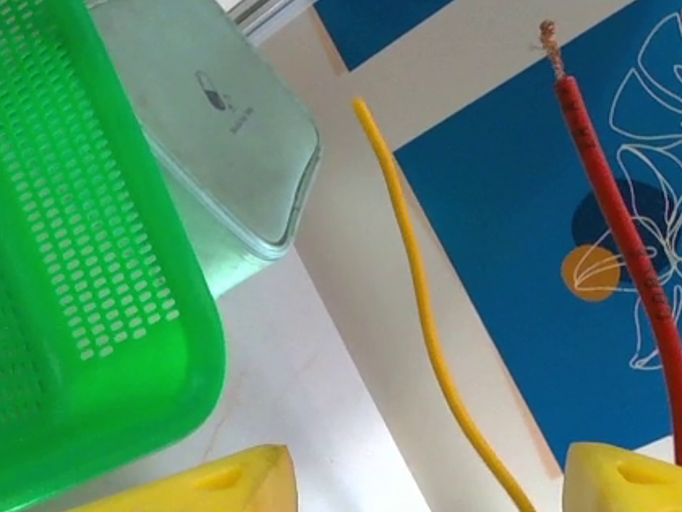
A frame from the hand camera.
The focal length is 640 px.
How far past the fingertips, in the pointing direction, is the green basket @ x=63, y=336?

9.7 inches

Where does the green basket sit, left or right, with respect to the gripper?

Left

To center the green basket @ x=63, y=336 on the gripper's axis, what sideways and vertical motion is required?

Left by 8.5 inches; down by 5.7 inches

